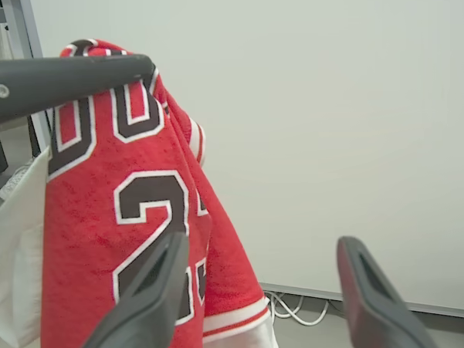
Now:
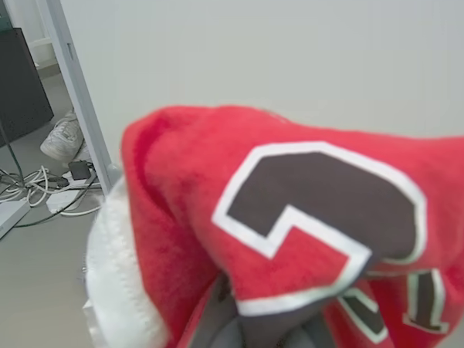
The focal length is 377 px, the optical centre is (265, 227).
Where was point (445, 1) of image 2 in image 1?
[363, 70]
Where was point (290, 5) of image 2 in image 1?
[245, 70]
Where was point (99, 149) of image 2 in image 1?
hidden
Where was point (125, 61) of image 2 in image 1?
hidden
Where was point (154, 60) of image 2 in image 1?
hidden
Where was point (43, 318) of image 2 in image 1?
out of view
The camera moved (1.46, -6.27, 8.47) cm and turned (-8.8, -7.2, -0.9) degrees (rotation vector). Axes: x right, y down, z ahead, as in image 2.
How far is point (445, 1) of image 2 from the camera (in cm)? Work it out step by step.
In image 1: (363, 70)
Lens distortion: too large to triangulate
Depth ≈ 46.0 cm
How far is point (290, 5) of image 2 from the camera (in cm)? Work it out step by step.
In image 1: (245, 70)
Lens distortion: small
With the camera's turn undone = (245, 70) rotated by (8.8, 7.2, 0.9) degrees = (296, -4)
Disparity in y = -4 - 5 = -9 px, too small to triangulate
Depth ≈ 53.1 cm
